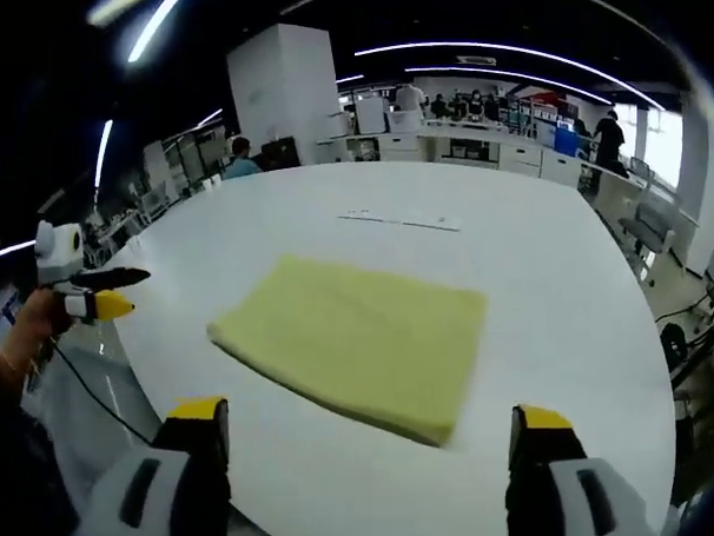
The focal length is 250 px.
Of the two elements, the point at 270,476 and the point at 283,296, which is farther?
the point at 283,296

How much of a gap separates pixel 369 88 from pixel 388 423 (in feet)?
23.389

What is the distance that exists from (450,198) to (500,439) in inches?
23.73

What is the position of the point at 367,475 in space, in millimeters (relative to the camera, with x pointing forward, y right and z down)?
(166, 7, 186)

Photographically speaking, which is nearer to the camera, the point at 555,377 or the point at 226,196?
the point at 555,377

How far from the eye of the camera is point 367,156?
3594mm

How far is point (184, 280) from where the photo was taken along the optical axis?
0.507 meters

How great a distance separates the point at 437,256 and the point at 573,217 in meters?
0.496

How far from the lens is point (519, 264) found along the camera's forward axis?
372 millimetres

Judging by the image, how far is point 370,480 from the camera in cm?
16.1

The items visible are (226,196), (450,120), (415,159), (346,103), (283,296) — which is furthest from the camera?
(346,103)

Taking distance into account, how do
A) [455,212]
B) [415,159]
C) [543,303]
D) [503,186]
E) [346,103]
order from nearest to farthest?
[543,303], [455,212], [503,186], [415,159], [346,103]

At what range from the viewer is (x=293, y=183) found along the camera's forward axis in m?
1.021

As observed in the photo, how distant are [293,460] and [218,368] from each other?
0.577ft

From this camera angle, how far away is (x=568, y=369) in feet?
0.655

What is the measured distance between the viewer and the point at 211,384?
0.267 m

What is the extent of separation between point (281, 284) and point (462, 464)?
0.376m

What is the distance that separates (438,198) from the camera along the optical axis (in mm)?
641

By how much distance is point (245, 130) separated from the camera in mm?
2555

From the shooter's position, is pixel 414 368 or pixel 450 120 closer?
pixel 414 368

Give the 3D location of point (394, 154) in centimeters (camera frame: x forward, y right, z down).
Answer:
(220.7, 34.8, -110.3)

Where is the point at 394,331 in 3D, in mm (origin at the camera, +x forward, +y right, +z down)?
(301, 47, 80)

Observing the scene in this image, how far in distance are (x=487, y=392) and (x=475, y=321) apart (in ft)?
0.334
